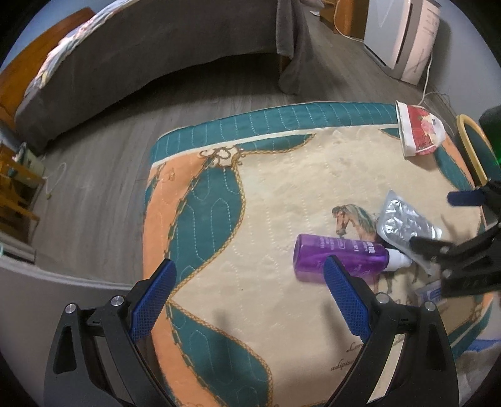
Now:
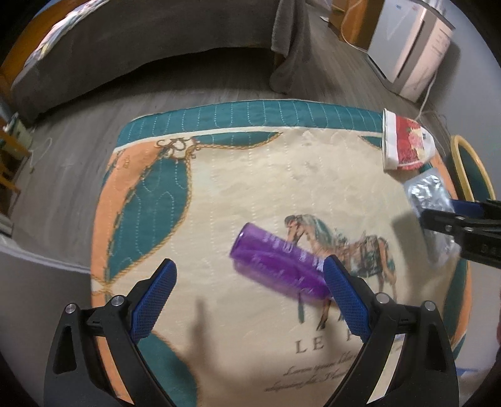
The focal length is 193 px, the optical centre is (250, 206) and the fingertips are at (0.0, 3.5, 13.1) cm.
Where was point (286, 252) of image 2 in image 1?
[342, 248]
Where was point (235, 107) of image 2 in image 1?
[268, 114]
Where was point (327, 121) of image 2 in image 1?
[351, 119]
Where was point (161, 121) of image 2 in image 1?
[199, 132]
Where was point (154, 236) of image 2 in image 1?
[214, 241]
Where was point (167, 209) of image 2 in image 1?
[223, 214]
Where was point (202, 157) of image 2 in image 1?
[248, 163]
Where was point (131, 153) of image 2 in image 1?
[174, 166]
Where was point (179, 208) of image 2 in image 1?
[235, 212]
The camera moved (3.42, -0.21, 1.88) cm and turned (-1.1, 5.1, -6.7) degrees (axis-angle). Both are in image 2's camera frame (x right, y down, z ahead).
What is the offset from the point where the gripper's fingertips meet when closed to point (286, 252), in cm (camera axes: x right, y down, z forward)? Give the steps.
Match in image 1: (342, 248)
Lens distortion: too large to triangulate
Depth by eye ≈ 13.5 cm
Right of the camera = (x − centre x) × depth ÷ focal length = (286 − 250) × 13.5 ÷ 193 = 2.5 cm
Down from the camera = (y − centre y) × depth ÷ focal length = (252 − 206) × 13.5 ÷ 193 = 3.2 cm
From the fingertips = (right, down, depth) − fingertips = (2.5, 3.2, 13.5) − (0.0, 3.5, 13.1) = (2.5, -0.3, 0.4) cm
Is that point where the fingertips would close? maybe
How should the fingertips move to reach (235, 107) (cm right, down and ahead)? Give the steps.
Match in image 1: (268, 114)
Lens distortion: too large to triangulate
Depth by eye ≈ 20.6 cm
Right of the camera ≈ -1.8 cm
Down from the camera ≈ -11.7 cm
From the fingertips = (right, down, depth) − fingertips = (-1.8, -11.7, 20.6) − (0.0, 3.5, 13.1) = (-1.8, -15.2, 7.5) cm
Is that point where the fingertips would close? no
